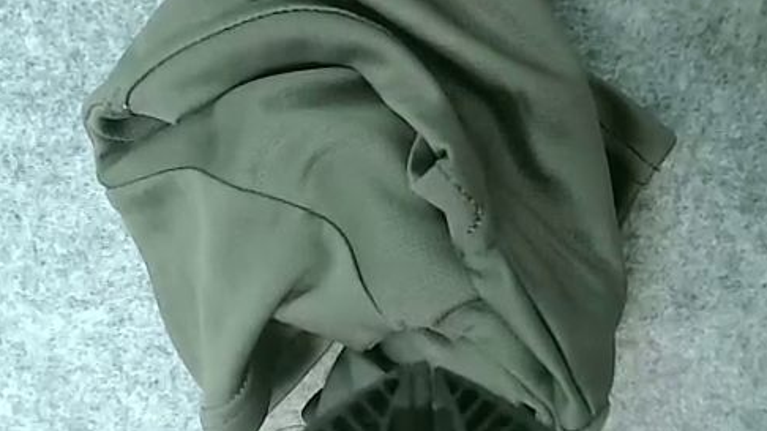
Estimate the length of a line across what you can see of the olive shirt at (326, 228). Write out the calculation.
Actual size: about 17.2 cm
Edges: (157, 296), (638, 105)
Size in the image = sqrt((638 - 157)^2 + (296 - 105)^2) = 518 px
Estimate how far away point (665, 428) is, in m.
0.24
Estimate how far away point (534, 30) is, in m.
0.19
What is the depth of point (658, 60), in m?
0.22
